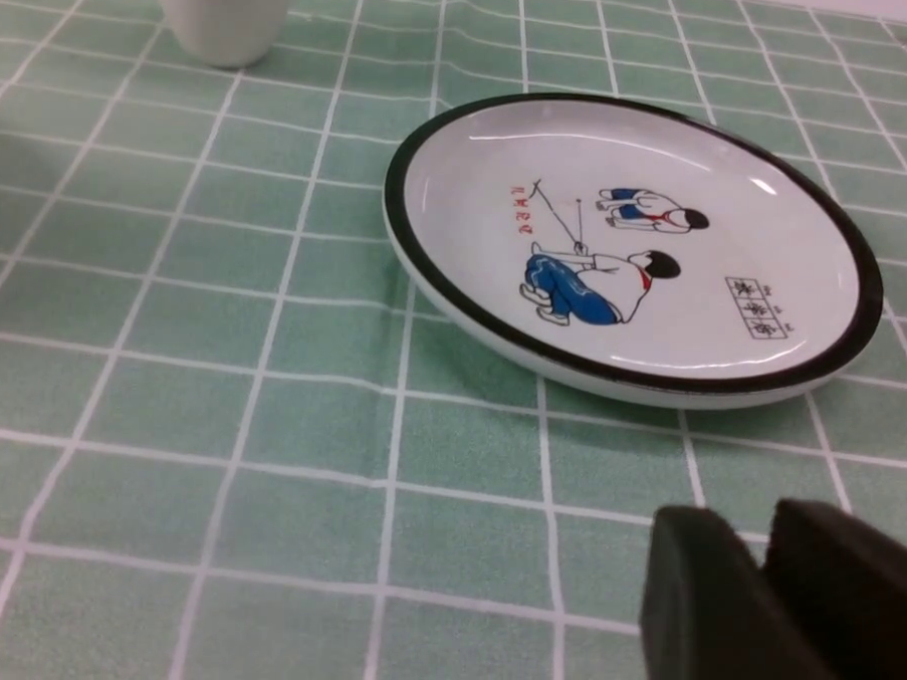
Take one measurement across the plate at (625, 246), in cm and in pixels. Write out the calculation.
Real span: about 19.1 cm
Opposite edges: (386, 181), (878, 322)
Span in pixels = sqrt((878 - 386)^2 + (322 - 181)^2) = 512 px
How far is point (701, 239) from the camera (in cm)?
38.8
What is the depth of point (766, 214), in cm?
40.0
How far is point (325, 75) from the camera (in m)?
0.46
